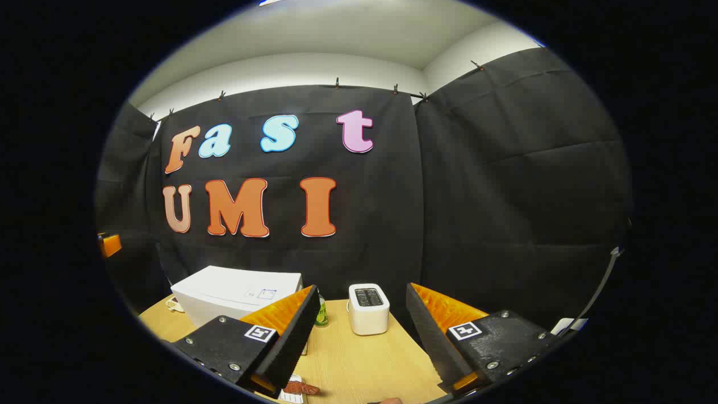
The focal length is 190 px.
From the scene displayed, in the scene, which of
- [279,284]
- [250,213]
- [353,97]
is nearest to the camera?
[279,284]

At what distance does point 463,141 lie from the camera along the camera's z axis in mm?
736

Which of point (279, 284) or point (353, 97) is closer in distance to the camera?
point (279, 284)

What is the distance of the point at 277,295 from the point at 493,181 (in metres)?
0.915

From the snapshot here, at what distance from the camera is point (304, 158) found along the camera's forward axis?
2.668ft

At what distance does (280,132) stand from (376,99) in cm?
59.5

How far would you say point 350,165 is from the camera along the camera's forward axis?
876 millimetres

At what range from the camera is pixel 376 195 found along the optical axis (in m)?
0.893

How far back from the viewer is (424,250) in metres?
0.942

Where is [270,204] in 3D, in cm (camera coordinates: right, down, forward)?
(-41.0, 1.3, 77.1)

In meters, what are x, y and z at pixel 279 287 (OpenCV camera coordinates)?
(-0.257, 0.308, 0.482)

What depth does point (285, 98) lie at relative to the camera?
798 mm

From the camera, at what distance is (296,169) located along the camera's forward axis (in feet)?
2.635

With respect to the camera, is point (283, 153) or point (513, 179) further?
point (283, 153)

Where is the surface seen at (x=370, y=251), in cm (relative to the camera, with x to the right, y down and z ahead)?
(5.5, 28.0, 87.1)

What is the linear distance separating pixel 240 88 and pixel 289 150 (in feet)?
2.244

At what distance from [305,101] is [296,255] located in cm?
91.2

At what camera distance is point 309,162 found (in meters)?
0.822

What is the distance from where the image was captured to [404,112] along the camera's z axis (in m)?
0.950

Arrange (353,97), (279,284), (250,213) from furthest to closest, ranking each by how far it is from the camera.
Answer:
(353,97) > (250,213) > (279,284)

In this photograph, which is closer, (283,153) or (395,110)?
(283,153)

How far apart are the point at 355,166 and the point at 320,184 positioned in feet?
0.662

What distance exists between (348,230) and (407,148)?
1.943 ft
